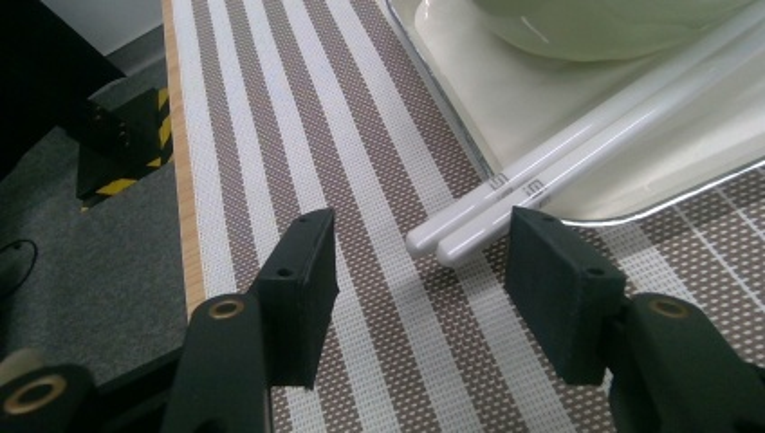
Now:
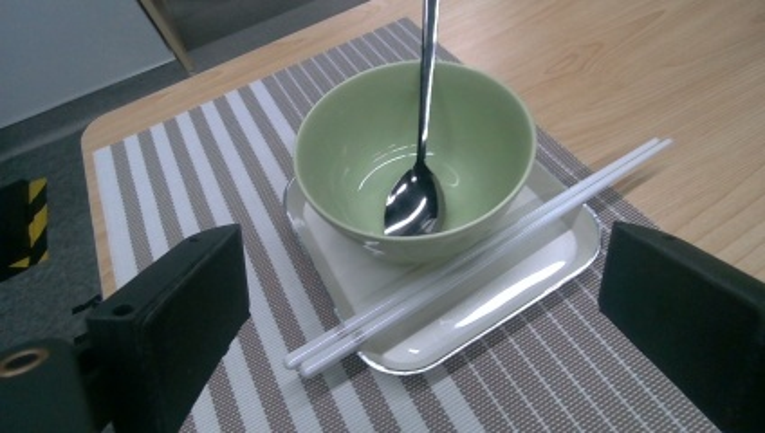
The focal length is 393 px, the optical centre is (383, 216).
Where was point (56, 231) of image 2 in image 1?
hidden
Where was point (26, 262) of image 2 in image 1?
[158, 162]
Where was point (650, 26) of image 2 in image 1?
out of view
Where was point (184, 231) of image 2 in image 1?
[261, 57]
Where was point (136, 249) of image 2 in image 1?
[207, 80]
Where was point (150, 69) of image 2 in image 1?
out of view
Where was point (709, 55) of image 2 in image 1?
out of view
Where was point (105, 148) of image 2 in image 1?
out of view
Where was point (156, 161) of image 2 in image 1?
out of view
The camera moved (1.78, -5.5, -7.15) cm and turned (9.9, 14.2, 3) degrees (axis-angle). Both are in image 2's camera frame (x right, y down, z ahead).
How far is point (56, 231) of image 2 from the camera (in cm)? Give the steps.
Same point in image 1: hidden, so can't triangulate
Estimated depth ~ 106.8 cm
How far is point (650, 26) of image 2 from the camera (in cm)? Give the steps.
Same point in image 1: out of view, so can't triangulate
Estimated depth ~ 32.8 cm
